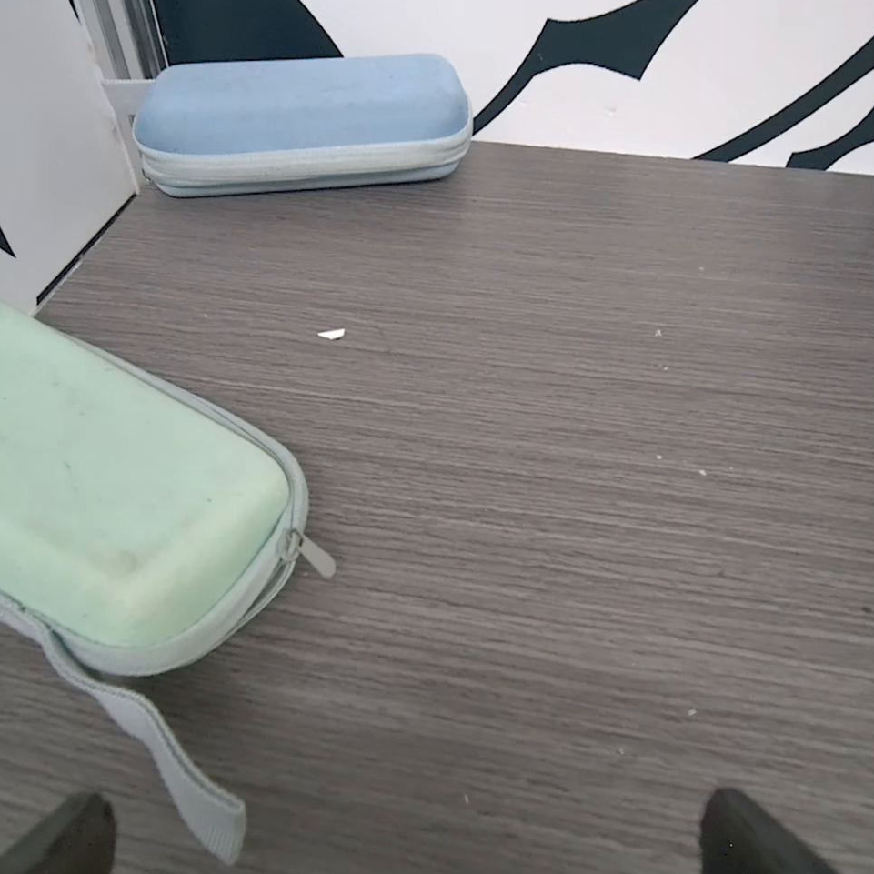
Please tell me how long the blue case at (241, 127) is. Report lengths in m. 0.175 m.
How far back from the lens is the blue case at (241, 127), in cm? 31.2 cm.
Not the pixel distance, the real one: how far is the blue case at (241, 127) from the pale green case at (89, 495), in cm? 23.2 cm.
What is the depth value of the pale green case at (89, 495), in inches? 6.2 in.
